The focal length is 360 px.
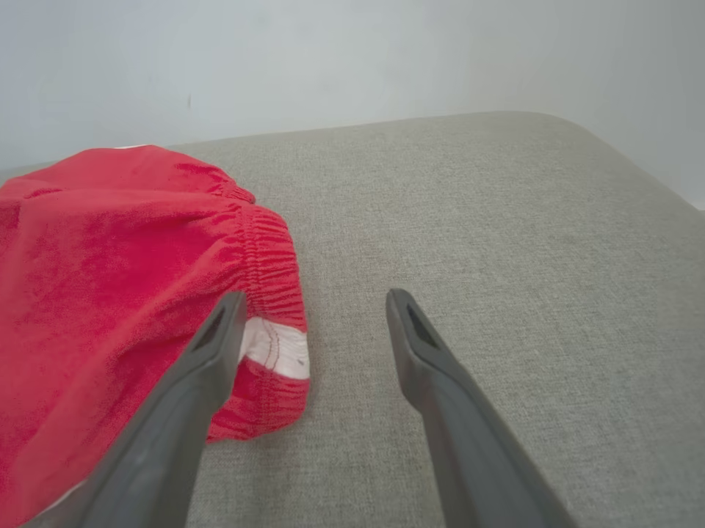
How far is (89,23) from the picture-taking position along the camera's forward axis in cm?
43.9

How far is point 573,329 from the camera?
175 millimetres

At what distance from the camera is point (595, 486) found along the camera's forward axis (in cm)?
12.5

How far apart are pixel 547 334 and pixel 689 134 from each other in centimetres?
61.7

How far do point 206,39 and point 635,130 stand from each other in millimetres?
616

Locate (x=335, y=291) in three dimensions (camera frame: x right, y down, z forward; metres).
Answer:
(-0.009, 0.015, 0.192)

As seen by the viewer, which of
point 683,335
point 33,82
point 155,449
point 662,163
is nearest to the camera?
point 155,449

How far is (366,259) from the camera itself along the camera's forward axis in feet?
0.689

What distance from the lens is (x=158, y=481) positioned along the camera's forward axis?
0.056m

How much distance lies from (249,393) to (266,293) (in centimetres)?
3.7

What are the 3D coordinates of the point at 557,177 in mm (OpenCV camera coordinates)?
(155, -65, 286)

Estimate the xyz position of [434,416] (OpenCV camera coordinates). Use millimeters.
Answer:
(17, 32, 75)

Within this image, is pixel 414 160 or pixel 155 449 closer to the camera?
pixel 155 449

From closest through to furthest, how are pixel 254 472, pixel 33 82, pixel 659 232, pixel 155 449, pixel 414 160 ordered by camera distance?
1. pixel 155 449
2. pixel 254 472
3. pixel 659 232
4. pixel 414 160
5. pixel 33 82

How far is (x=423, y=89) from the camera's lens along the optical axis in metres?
0.515

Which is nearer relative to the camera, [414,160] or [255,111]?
[414,160]

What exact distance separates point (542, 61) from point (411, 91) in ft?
0.563

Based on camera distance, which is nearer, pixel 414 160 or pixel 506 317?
pixel 506 317

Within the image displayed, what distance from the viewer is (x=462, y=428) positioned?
0.220 feet

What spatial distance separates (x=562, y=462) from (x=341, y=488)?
8.3 centimetres

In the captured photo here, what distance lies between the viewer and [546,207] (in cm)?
25.1

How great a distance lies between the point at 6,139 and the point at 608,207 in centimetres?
75.4

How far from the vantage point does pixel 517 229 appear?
0.232m
